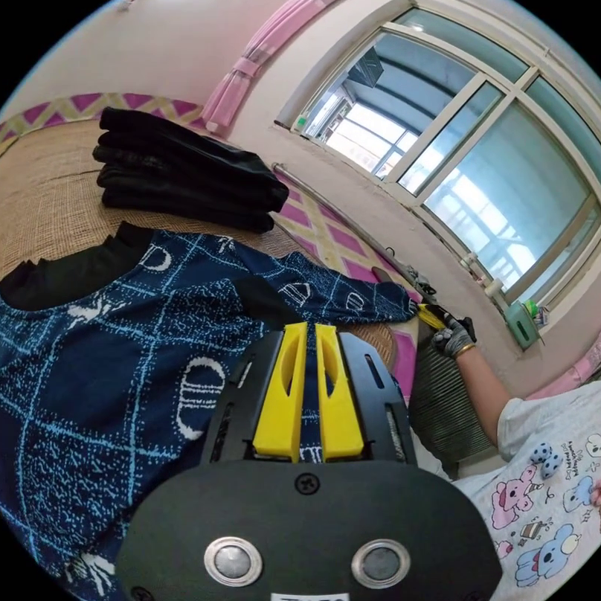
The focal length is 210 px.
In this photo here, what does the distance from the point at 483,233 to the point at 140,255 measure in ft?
5.447

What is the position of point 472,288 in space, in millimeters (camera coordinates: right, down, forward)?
(1039, -100, 1007)

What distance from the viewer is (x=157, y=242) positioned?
302 mm

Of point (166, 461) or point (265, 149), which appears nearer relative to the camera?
point (166, 461)

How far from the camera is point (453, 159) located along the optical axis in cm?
95.8

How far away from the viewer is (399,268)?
1097 millimetres

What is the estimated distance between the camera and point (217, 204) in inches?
17.08

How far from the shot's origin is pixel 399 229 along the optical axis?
3.749ft

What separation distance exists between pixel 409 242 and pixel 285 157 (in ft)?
3.428

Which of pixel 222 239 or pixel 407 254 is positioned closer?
pixel 222 239

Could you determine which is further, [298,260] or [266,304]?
[298,260]

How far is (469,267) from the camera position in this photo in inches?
40.32

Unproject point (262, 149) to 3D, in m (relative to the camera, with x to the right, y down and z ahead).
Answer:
(-0.306, -1.182, 1.409)

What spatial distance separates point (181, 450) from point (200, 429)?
0.029 m

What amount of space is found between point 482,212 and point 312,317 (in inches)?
56.69

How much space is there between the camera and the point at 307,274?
47.4 centimetres

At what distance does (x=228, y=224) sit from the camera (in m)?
0.469
